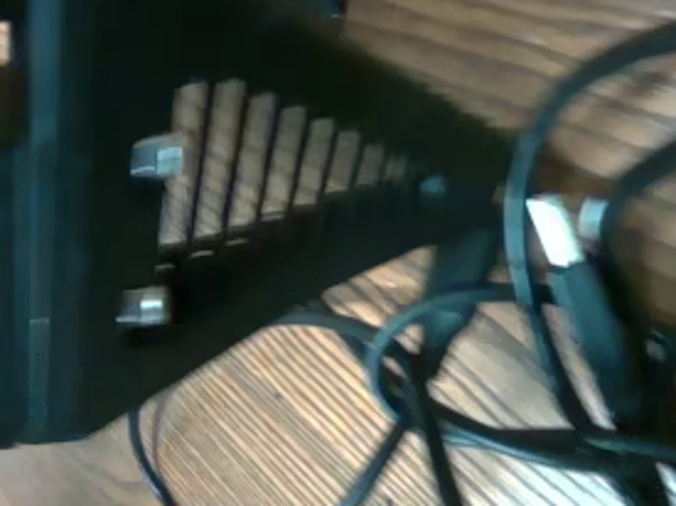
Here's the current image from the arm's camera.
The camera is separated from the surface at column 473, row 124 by 0.12 m.
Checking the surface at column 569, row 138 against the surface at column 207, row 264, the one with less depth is the surface at column 207, row 264.
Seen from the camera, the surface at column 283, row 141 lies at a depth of 0.11 m.
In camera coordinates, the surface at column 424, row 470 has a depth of 0.20 m.
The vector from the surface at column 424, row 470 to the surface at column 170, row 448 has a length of 0.13 m.
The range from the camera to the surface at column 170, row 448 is 0.30 m.
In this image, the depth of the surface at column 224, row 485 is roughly 0.28 m.
